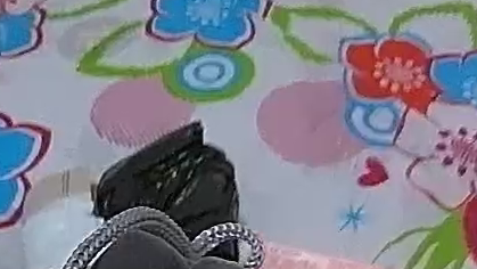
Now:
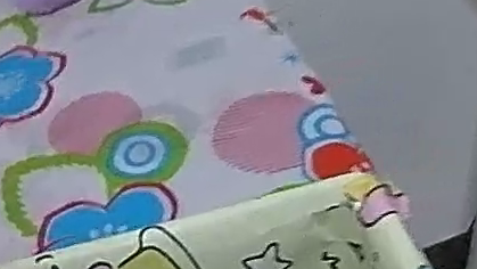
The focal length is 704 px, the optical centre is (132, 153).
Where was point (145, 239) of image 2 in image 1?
out of view
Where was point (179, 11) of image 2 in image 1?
out of view
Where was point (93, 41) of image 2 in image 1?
out of view
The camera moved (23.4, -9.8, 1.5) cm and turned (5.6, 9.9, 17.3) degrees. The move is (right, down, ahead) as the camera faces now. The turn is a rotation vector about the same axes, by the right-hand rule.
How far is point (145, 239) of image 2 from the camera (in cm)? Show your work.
Match in image 1: out of view, so can't triangulate
Estimated depth: about 17.7 cm
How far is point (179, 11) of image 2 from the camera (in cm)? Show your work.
Match in image 1: out of view, so can't triangulate
Estimated depth: about 46.5 cm
